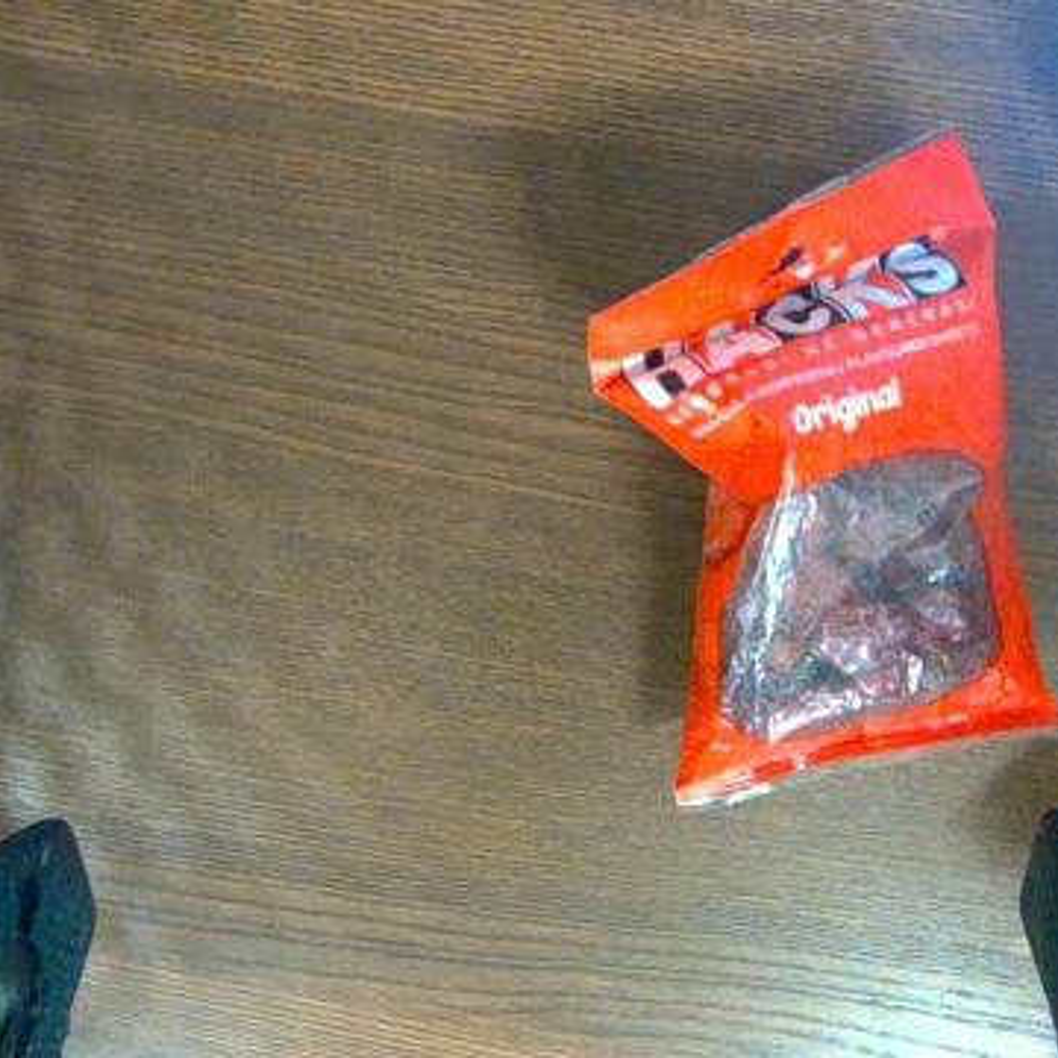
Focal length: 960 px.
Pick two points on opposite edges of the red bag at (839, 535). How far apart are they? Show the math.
Actual span ≈ 14.3 cm
Edges: (775, 219), (884, 754)
Span in the image = √((884 − 775)² + (754 − 219)²) = 546 px
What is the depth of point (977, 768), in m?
0.28
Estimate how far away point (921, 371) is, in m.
0.23
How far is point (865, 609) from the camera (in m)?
0.25
